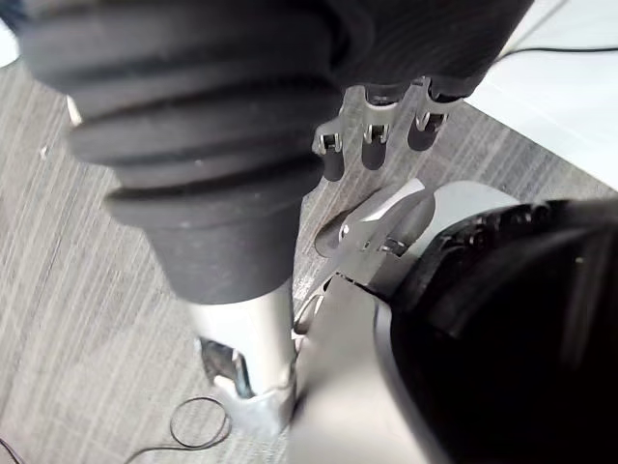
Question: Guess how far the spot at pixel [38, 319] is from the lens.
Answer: 72.1 centimeters

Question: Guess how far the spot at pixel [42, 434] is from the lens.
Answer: 77.5 centimeters

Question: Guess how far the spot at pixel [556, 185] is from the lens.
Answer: 59.2 centimeters

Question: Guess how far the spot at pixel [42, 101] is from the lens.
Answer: 64.1 centimeters

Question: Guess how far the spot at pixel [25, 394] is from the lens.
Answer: 75.8 centimeters

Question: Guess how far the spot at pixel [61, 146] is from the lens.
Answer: 65.3 centimeters

